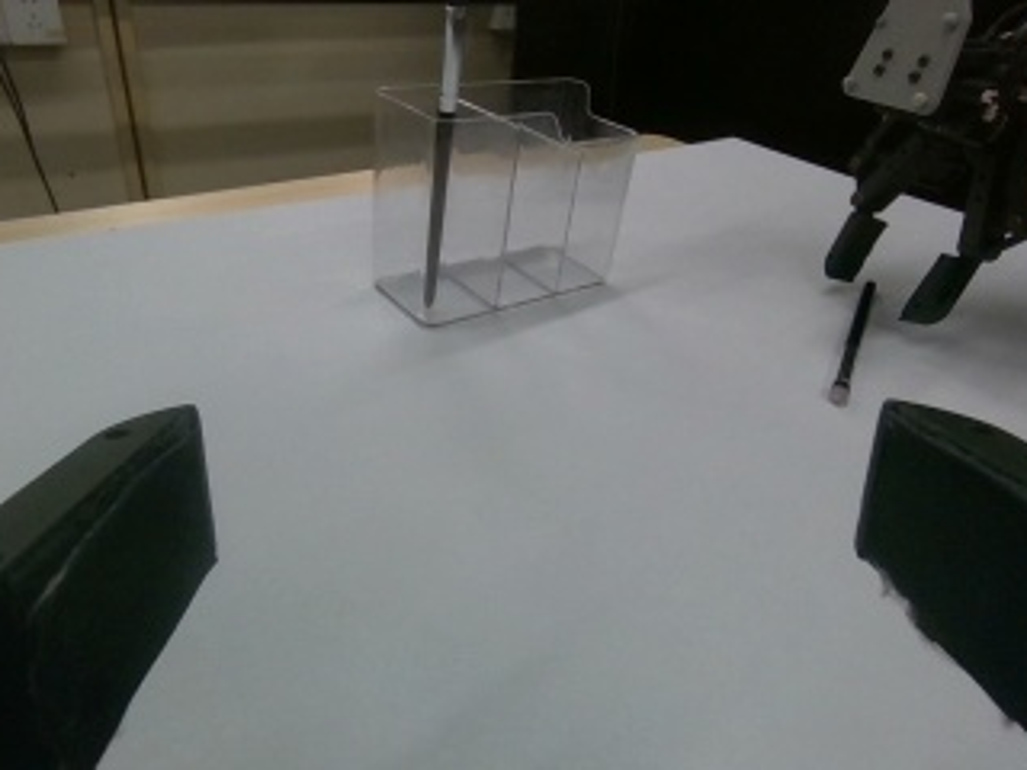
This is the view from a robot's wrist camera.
width of the organizer at (537, 181)? (in cm) Tell me briefly. Answer: In reality, the organizer at (537, 181) is 13 cm wide.
